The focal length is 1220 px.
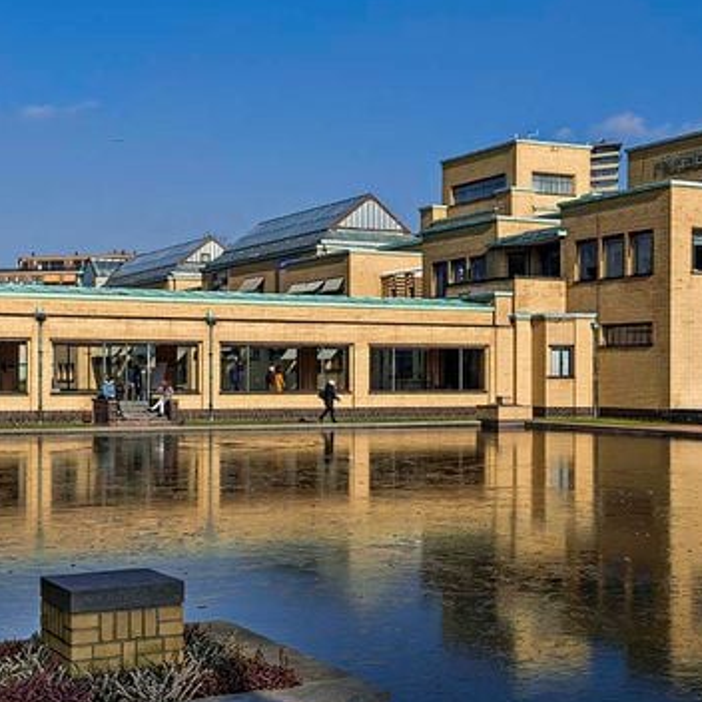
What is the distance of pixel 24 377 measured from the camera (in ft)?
152

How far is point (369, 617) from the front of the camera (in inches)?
424

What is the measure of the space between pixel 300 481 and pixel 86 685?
19.6 m

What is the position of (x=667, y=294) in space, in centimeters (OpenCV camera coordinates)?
(1253, -225, 4851)

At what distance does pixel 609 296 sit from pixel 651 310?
9.44ft

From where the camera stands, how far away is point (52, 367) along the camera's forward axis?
1854 inches

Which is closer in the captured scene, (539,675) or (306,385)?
(539,675)

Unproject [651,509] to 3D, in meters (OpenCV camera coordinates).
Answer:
(4.77, 2.52, 19.44)

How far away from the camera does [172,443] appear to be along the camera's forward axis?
37.4m

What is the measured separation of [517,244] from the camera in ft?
190

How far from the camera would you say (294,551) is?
1473 centimetres

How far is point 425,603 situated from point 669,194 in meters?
39.4

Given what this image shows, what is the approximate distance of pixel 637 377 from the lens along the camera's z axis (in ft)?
165

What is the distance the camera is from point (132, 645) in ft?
17.3

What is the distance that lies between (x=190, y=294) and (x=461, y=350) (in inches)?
497

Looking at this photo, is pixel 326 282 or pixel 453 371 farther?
pixel 326 282

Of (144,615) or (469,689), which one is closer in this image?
(144,615)

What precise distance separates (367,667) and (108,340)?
132 feet

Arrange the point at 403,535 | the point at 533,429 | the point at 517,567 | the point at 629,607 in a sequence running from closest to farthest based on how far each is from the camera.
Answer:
1. the point at 629,607
2. the point at 517,567
3. the point at 403,535
4. the point at 533,429

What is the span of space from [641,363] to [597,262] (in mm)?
5319

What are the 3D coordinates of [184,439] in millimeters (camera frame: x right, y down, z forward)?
(-5419, 2888, 39528)

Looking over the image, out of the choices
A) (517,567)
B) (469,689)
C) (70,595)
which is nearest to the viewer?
(70,595)

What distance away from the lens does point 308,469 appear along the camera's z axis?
27.7m
